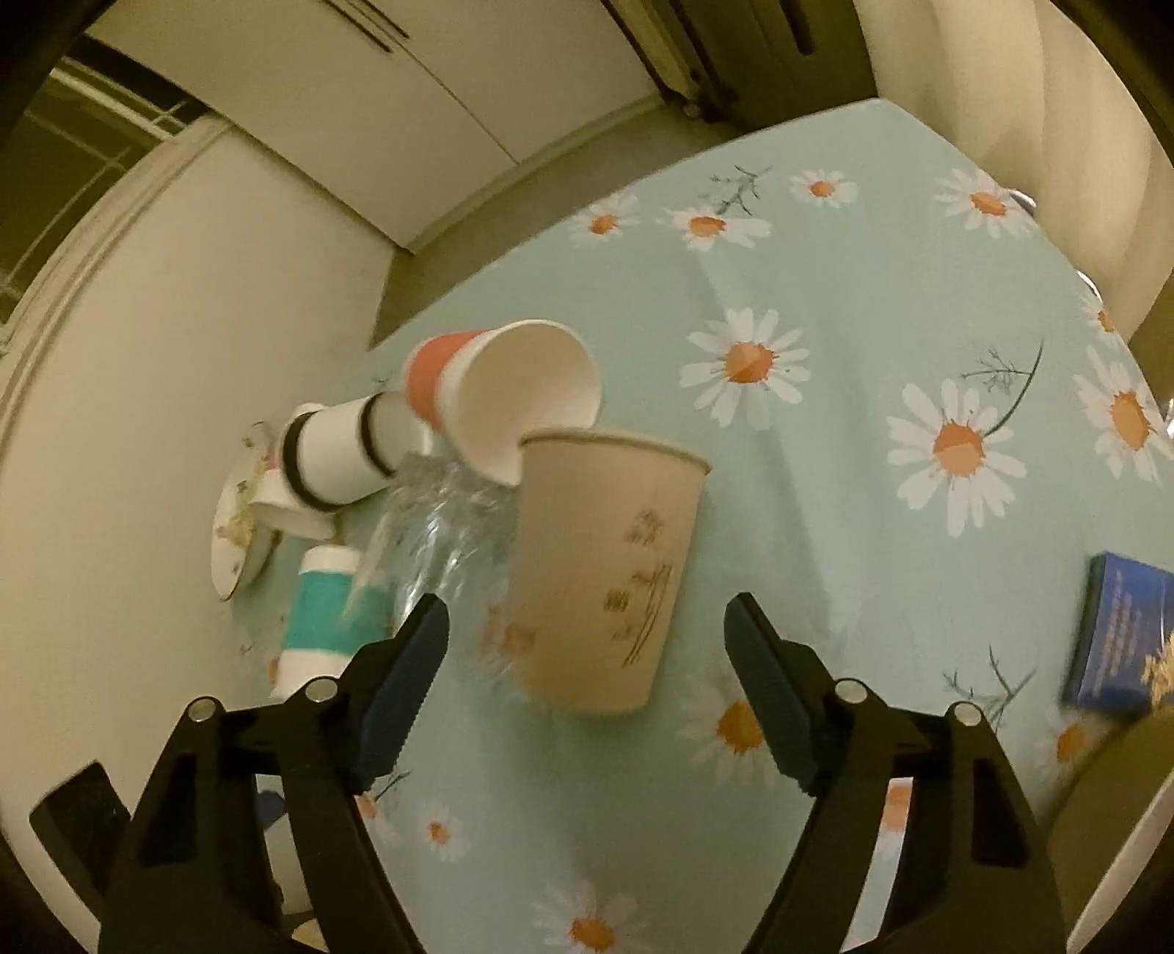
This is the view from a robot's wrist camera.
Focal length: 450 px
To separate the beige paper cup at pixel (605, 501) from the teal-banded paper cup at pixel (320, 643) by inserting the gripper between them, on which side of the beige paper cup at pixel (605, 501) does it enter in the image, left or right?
left
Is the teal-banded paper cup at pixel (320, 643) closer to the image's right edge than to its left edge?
no
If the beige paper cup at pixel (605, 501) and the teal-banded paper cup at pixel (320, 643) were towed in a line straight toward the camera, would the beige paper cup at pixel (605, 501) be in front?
yes
